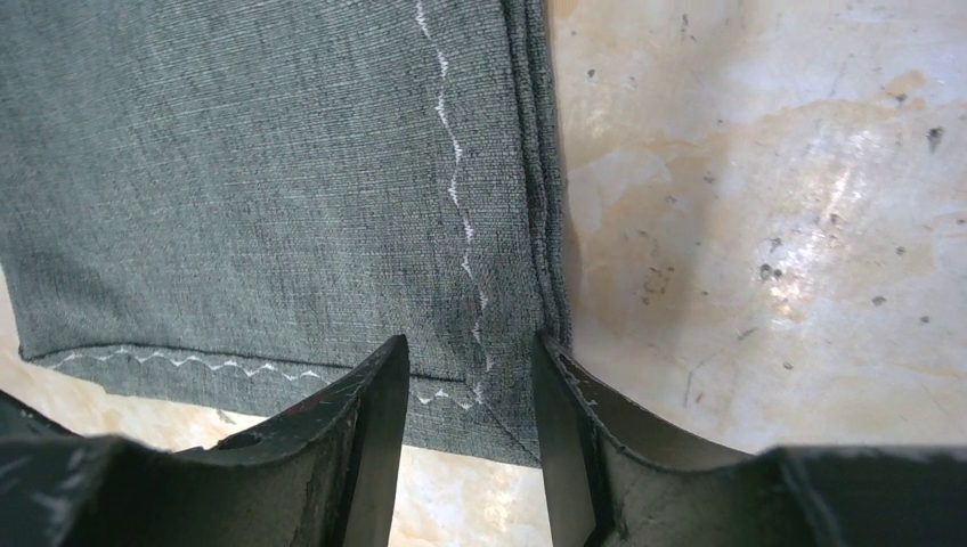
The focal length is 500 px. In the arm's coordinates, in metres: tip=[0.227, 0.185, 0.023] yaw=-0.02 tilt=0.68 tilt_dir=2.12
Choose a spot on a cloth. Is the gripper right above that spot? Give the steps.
Cloth: at (279, 204)
Where the gripper would land: (478, 336)
Gap right in the picture ≈ -0.075 m
Gap up in the picture ≈ 0.036 m
Picture right, in the arm's axes = (cos(yaw), sin(yaw)) = (cos(-0.02), sin(-0.02)) = (1.000, -0.020)
Picture up, in the arm's axes = (-sin(yaw), cos(yaw)) = (0.020, 1.000)
Move = gap right · picture right + gap up · picture up = -0.075 · (1.000, -0.020) + 0.036 · (0.020, 1.000) = (-0.074, 0.037) m
New position = tip + move = (0.227, 0.185) + (-0.074, 0.037) = (0.153, 0.222) m
Distance to move = √((-0.074)² + 0.037²) = 0.083 m
Lined up (within 0.02 m)? 0.083 ≥ 0.02, so no
